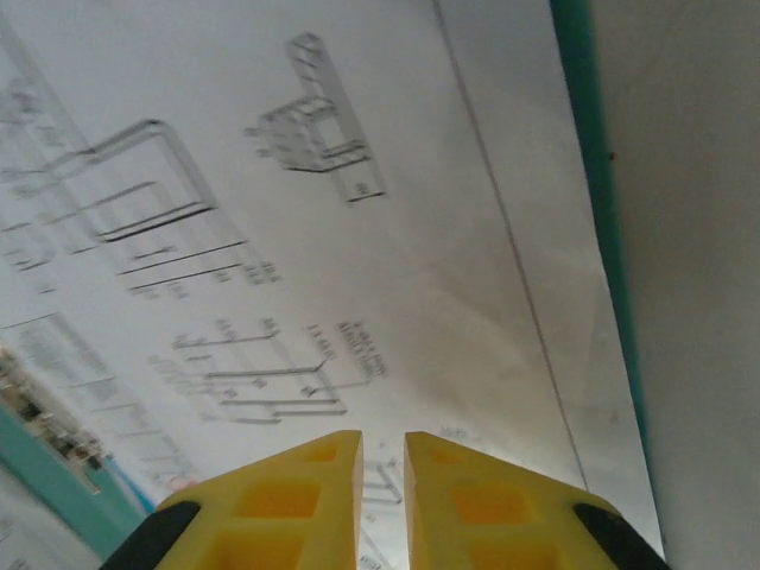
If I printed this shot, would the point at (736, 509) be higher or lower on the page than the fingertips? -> lower
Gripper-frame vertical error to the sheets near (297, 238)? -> 4.1 cm up
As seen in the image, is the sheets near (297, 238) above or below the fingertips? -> above
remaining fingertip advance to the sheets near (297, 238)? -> 1.2 cm
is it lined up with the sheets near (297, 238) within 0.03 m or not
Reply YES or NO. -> NO
